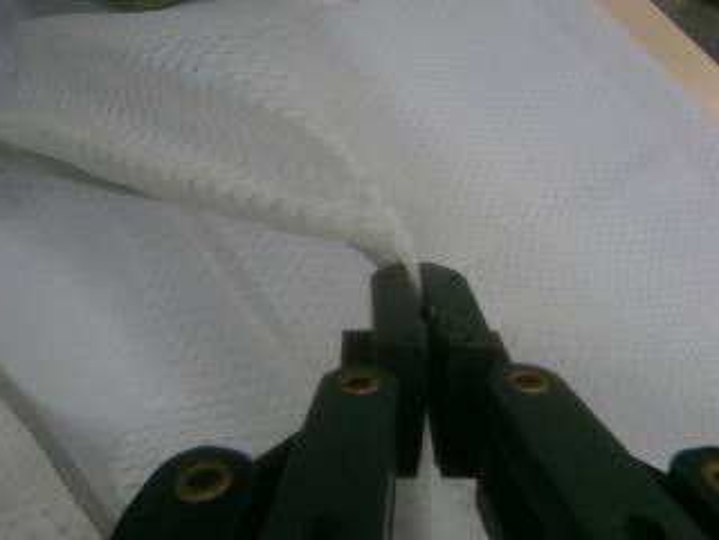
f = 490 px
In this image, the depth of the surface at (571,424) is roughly 6 cm.
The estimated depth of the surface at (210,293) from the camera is 19 cm.
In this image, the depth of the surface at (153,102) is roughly 17 cm.
